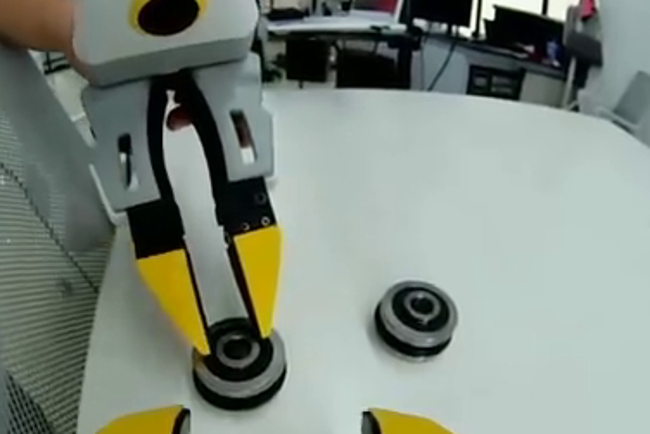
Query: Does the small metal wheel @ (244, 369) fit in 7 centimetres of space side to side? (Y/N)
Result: Y.
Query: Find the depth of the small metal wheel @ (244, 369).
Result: Around 14.6 centimetres.
